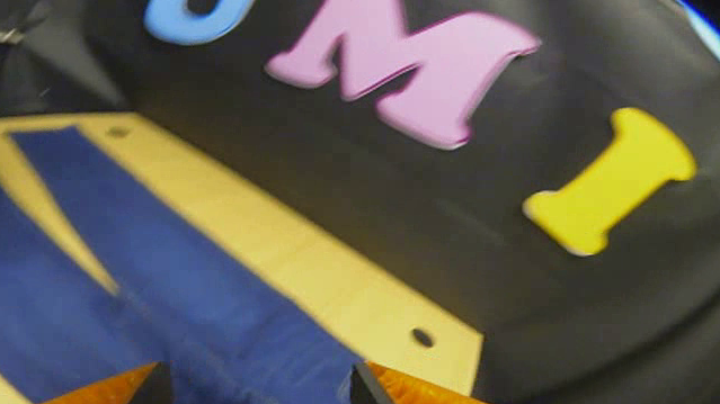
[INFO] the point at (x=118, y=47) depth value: 0.67 metres
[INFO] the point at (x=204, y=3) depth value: 0.63 metres
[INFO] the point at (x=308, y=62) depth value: 0.70 metres
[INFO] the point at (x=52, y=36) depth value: 0.63 metres
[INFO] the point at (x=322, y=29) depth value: 0.67 metres
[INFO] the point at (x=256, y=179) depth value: 0.82 metres
